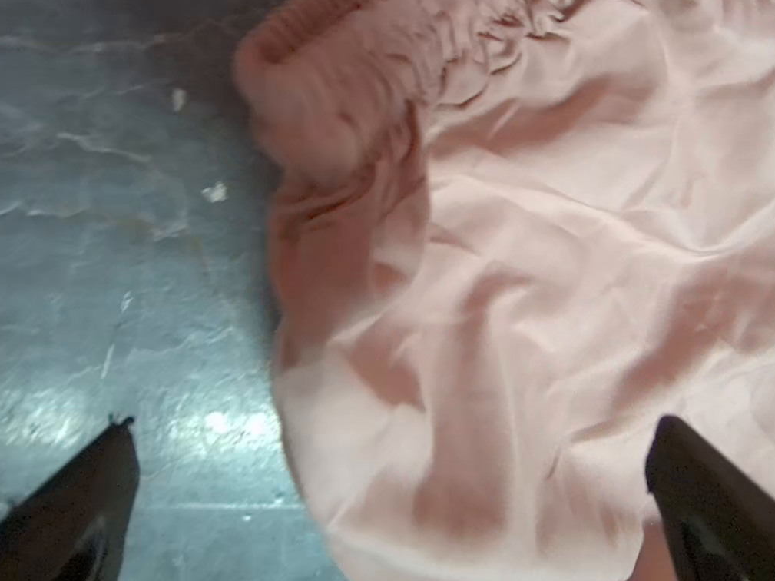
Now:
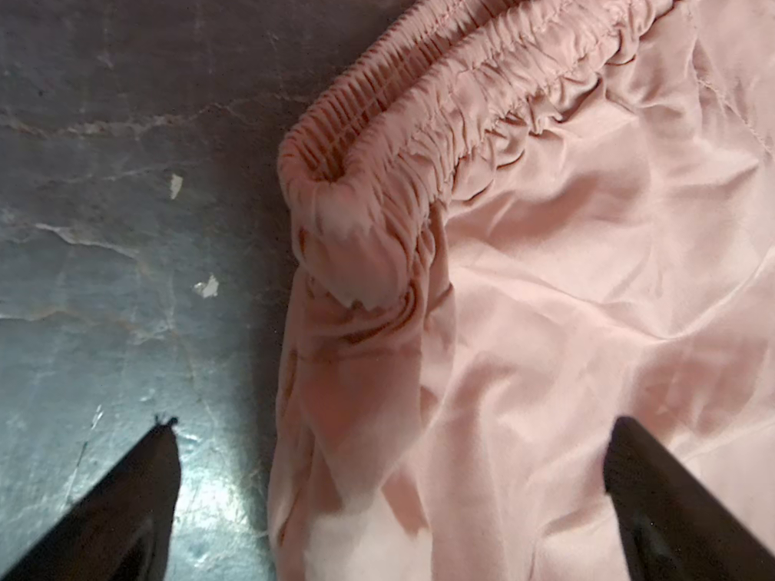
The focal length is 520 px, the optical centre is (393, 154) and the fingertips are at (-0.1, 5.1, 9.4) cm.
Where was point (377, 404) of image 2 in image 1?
[323, 270]
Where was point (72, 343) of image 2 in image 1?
[98, 238]
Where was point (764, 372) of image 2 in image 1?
out of view
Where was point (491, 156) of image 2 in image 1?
[485, 59]
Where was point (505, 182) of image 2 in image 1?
[504, 87]
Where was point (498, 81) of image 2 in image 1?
out of view
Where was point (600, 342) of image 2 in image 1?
[629, 257]
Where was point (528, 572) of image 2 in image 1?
[548, 471]
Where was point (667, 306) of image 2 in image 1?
[698, 216]
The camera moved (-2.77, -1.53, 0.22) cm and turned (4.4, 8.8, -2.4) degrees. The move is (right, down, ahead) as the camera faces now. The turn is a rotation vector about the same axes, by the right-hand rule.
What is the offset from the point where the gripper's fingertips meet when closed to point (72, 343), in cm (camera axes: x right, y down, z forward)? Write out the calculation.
Match in image 1: (98, 238)
Lens distortion: small
With the camera's turn undone = (98, 238) rotated by (-4.4, -8.8, 2.4) degrees = (-29, 275)
Parallax in x = -29 - 72 = -101 px
Pixels from centre = -29 - 393 = -422 px
Depth = (focal length * move right - pixels from centre * move ahead) / parallax = (520 * (-2.77) - (-422) * 0.22) / (-101) = (-1440.4 - (-92.84)) / (-101) = -1347.56 / (-101) = 13.3 cm
Right of the camera: about -8.2 cm
Down from the camera: about 4.6 cm
Offset = (right, down, depth) - fingertips = (-8.2, 4.6, 13.3) - (-0.1, 5.1, 9.4) = (-8.1, -0.5, 3.9) cm
Would closing now pinch that exact spot? no
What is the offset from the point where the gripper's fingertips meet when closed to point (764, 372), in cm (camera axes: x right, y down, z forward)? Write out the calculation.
Match in image 1: out of view, so can't triangulate
Depth by eye: about 24.5 cm
Right of the camera: about 17.6 cm
Down from the camera: about 9.6 cm
Offset = (right, down, depth) - fingertips = (17.6, 9.6, 24.5) - (-0.1, 5.1, 9.4) = (17.7, 4.5, 15.1) cm
Would closing now pinch that exact spot? no
